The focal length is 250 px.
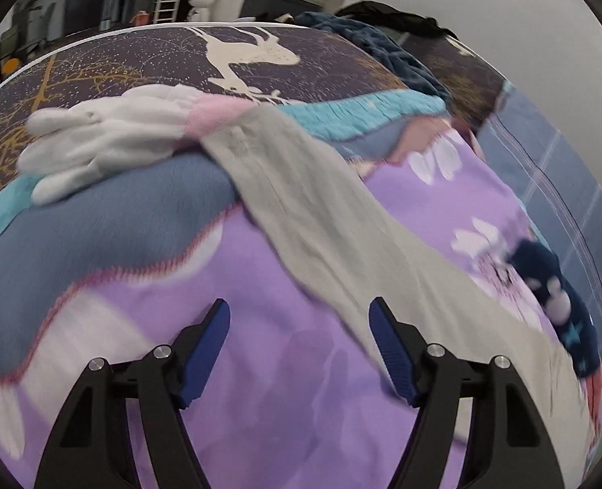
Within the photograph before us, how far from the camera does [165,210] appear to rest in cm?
11.4

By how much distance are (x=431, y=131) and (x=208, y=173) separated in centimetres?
37.6

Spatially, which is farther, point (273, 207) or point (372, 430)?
point (273, 207)

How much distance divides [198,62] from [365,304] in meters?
0.308

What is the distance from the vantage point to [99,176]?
9.2 centimetres

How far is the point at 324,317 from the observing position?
0.136 metres

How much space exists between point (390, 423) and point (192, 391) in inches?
4.64

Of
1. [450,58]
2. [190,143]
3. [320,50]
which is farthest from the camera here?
[450,58]

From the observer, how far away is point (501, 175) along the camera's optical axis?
1.826 ft

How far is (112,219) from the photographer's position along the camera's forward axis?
9.3 centimetres

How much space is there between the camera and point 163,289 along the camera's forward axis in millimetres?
99

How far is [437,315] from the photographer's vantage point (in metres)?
0.178

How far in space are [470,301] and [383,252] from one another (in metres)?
0.120

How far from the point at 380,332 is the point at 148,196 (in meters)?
0.126

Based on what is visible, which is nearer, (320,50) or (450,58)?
(320,50)

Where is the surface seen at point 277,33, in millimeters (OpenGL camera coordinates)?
(-47, 412, -353)

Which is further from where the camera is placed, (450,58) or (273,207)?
(450,58)

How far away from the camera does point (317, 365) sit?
0.118 meters

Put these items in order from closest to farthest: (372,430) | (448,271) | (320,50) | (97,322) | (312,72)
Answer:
(97,322), (372,430), (448,271), (312,72), (320,50)

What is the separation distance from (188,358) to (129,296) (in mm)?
46

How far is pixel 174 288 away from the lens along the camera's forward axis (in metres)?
0.102

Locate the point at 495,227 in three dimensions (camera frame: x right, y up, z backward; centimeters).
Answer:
(32.0, 2.5, -31.6)

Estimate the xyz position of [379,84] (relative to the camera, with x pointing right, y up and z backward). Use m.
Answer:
(0.146, 0.296, -0.373)
